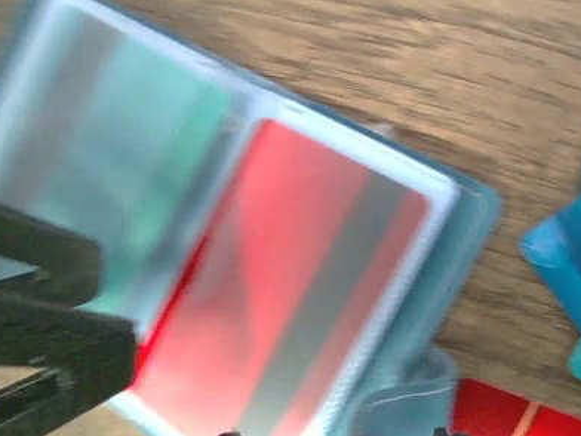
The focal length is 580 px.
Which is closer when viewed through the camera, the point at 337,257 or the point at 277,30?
the point at 337,257

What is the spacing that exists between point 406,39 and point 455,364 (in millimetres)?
87

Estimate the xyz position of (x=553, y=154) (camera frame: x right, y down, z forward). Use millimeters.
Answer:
(66, -16, 141)

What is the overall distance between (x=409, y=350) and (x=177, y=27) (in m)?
0.118

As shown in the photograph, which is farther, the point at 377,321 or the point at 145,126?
the point at 145,126

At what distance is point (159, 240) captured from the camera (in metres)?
0.162

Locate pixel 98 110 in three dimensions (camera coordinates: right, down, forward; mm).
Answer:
(-53, -30, 167)

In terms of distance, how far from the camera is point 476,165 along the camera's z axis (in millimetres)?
147

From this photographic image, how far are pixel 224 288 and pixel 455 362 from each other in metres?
0.063

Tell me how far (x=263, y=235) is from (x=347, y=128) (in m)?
0.035

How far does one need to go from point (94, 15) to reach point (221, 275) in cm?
8.2

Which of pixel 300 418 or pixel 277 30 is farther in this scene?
pixel 277 30

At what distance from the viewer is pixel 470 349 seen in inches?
5.58

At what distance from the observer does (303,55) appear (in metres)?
0.167

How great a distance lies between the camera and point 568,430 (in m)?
0.131

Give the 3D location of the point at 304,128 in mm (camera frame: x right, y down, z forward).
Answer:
(4, -23, 154)

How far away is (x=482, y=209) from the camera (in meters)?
0.141

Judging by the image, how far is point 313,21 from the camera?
167 millimetres

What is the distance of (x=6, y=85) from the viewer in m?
0.180

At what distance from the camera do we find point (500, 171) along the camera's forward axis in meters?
0.145

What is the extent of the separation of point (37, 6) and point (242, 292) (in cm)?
10.7
